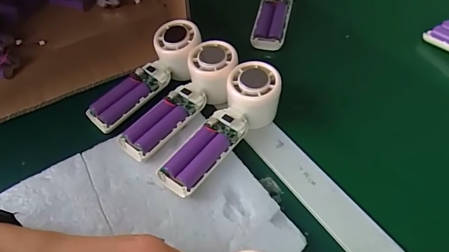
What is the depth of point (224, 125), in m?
0.345
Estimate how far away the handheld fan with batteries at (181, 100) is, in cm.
39.4
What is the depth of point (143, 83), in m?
0.415
